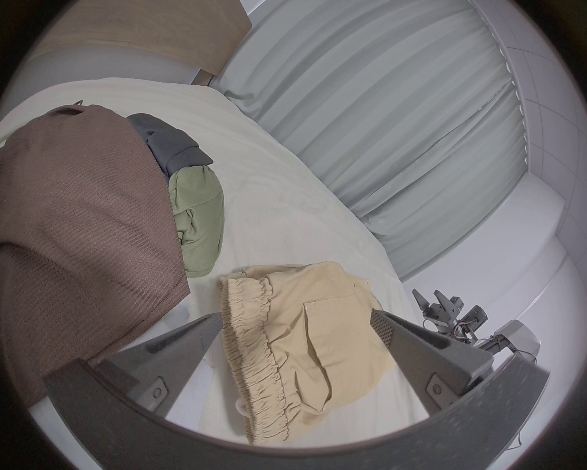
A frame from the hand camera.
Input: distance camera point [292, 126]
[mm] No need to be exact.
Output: 888 mm
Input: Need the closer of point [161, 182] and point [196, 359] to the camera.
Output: Point [196, 359]
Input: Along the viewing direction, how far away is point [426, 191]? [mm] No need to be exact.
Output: 1079 mm
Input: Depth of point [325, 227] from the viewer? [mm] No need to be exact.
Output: 505 mm
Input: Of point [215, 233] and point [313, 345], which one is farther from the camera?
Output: Point [215, 233]
